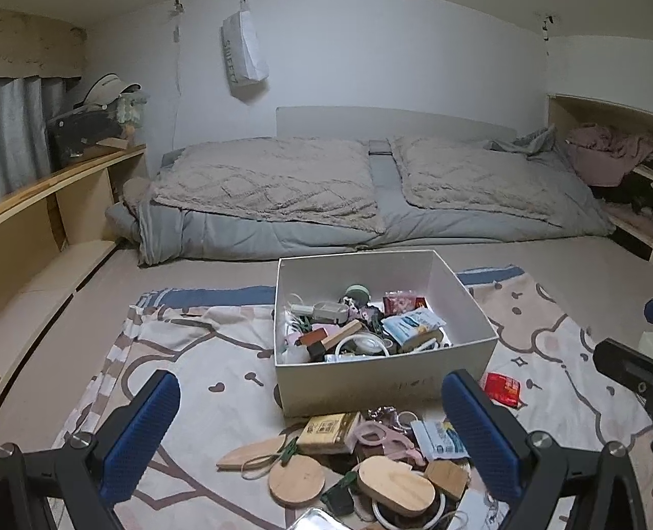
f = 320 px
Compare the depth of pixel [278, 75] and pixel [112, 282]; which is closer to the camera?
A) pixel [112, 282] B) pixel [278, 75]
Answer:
A) pixel [112, 282]
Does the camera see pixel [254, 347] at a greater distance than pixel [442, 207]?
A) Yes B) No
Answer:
B) No
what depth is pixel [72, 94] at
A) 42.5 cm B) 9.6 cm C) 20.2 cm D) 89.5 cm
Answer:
D) 89.5 cm
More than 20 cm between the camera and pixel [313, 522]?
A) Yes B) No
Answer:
A) Yes
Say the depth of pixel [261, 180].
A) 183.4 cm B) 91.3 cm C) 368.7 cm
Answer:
B) 91.3 cm
